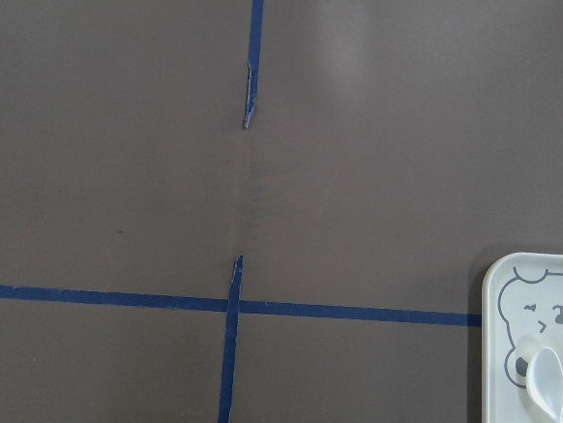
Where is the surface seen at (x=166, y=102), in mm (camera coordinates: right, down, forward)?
(-95, -91, 376)

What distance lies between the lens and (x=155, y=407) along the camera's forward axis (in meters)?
0.344

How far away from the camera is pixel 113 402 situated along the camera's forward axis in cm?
34.2

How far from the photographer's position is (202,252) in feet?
1.189

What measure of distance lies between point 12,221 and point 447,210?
354 mm

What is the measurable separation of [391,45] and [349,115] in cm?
7.7

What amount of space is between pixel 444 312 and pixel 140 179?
272mm

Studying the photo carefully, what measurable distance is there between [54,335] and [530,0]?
50.7 cm

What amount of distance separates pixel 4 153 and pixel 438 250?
1.189 feet

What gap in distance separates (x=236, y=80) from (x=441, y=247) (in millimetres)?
224

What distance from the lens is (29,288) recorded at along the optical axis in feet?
1.142

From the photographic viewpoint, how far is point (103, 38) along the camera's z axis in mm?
379

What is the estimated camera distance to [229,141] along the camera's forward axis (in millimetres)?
376

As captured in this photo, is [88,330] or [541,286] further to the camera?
[541,286]

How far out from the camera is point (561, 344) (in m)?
0.375

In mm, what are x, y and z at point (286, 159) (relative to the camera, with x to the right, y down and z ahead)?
(5, -44, 378)

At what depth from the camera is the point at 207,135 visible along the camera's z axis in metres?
0.375

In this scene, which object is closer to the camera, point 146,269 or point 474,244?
point 146,269

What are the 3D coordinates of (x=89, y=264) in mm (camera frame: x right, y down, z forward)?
(-150, 42, 354)

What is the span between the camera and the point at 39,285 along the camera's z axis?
1.145 ft

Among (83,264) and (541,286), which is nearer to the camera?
(83,264)
